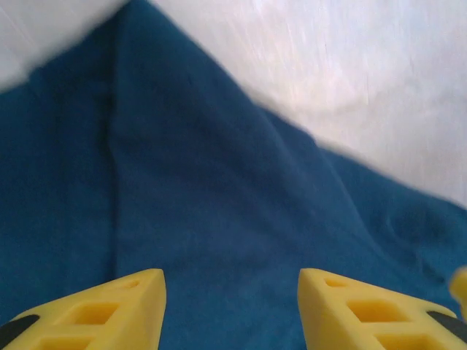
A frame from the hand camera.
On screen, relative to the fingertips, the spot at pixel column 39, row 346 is lower.
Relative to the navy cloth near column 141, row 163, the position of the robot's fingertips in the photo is lower.
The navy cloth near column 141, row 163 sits 7.5 cm from the gripper's fingertips.
